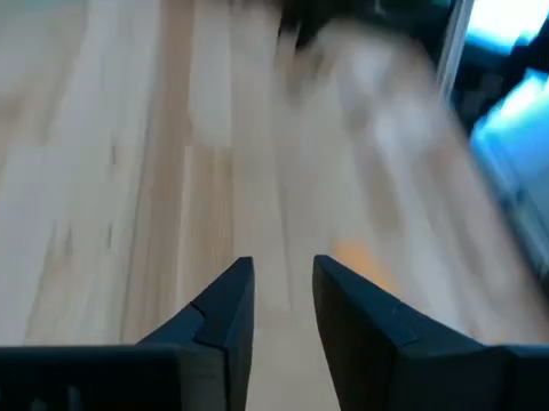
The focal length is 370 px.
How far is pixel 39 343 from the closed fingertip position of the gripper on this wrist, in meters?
0.184

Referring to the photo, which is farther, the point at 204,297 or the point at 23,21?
the point at 23,21

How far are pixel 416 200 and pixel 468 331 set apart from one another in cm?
13.7

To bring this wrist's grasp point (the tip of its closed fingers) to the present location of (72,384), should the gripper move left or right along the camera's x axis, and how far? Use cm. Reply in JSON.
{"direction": "left", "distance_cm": 2.2}

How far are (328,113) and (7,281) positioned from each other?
1.151ft

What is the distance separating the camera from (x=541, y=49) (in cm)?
68.0

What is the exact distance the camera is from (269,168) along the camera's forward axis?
0.353 m

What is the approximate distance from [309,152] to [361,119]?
0.107 metres

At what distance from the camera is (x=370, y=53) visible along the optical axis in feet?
1.811

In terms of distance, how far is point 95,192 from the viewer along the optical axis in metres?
0.275

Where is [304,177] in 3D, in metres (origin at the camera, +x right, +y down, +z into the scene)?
(0.029, -0.027, 0.364)

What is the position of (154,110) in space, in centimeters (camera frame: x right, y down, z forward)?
(-11.2, -9.0, 34.2)

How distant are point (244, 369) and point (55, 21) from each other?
0.418 meters

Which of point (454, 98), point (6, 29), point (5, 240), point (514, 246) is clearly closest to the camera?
point (5, 240)

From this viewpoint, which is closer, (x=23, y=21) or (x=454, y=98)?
(x=23, y=21)

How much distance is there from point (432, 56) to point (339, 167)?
0.351 m

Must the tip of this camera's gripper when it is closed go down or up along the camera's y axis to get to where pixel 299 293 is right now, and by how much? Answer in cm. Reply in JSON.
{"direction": "down", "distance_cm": 4.9}

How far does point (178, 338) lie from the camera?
0.197ft

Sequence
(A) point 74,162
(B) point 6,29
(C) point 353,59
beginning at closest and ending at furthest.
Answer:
(A) point 74,162 → (B) point 6,29 → (C) point 353,59

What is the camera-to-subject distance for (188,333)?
0.062 meters

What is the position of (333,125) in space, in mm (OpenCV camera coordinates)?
(66, -91, 426)

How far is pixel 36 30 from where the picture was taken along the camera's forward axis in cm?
34.4

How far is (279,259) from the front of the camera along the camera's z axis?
0.303 metres

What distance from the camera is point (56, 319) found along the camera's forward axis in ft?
0.717

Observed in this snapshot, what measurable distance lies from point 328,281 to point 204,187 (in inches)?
9.40

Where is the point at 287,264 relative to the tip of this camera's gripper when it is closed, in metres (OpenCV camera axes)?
(0.008, 0.028, 0.193)

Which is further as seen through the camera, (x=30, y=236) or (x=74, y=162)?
(x=74, y=162)
